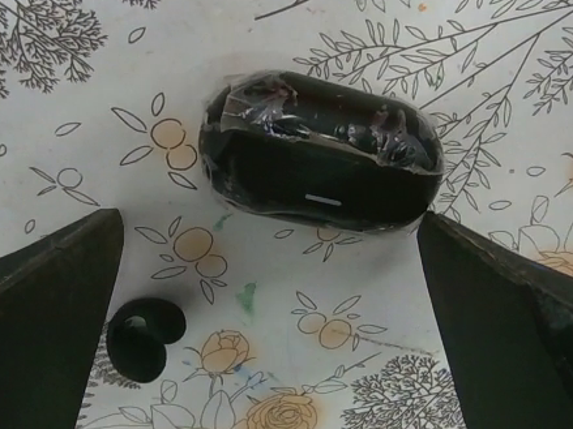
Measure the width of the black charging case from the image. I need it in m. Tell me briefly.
Just about 0.038 metres.

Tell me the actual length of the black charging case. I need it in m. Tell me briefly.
around 0.064 metres

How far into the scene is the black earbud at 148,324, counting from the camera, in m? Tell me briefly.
0.159 metres or so.

